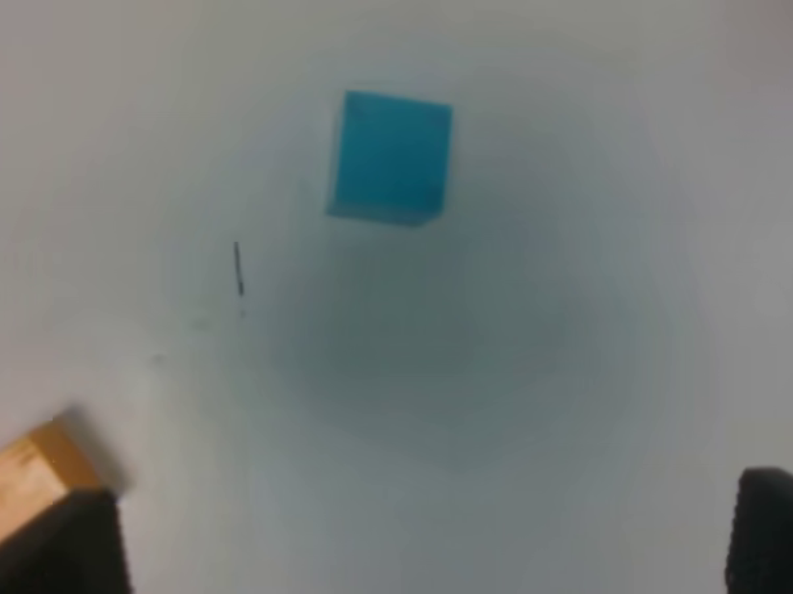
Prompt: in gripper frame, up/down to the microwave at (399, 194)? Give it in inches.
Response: Can't see any microwave.

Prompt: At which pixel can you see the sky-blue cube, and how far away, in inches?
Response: (389, 157), 11.3 inches

